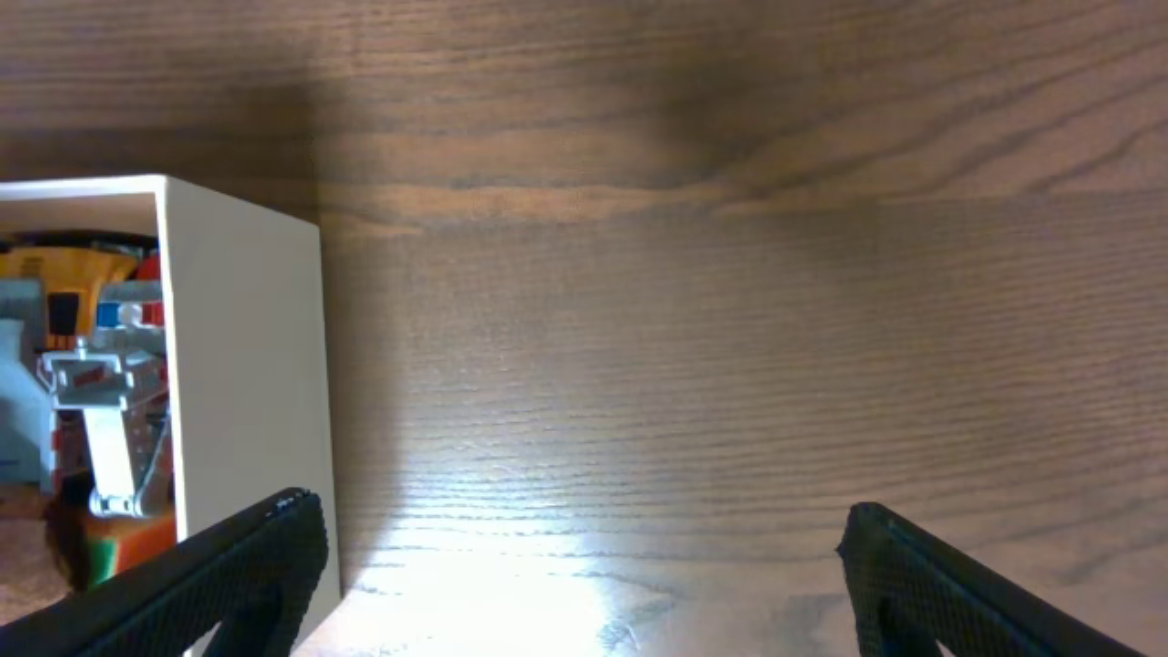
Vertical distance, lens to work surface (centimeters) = 28.0
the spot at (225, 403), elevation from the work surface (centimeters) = 7.6
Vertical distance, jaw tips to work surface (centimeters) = 18.5
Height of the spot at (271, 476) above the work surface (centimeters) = 5.1
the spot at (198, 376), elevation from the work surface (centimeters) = 8.9
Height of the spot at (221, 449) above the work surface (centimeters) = 7.9
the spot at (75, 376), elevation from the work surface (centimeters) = 8.7
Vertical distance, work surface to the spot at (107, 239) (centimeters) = 4.1
